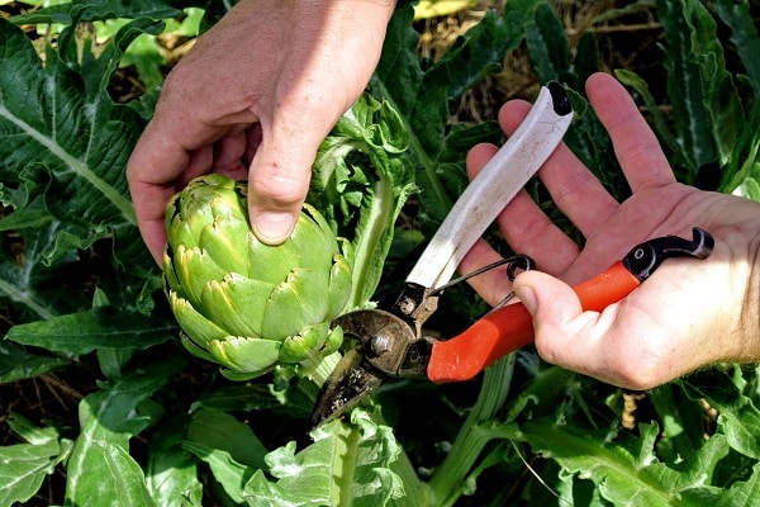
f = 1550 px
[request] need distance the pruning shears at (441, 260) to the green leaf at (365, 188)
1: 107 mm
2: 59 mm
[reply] 2
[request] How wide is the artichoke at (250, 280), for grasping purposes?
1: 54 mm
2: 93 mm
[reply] 2
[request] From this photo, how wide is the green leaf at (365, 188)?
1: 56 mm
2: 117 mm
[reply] 1
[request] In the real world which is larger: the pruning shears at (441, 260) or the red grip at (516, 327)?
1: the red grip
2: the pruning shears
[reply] 2
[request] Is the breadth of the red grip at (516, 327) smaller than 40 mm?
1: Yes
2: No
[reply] 1
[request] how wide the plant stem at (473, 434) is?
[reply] 17 mm
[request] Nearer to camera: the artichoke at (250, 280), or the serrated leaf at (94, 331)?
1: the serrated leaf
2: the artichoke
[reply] 2
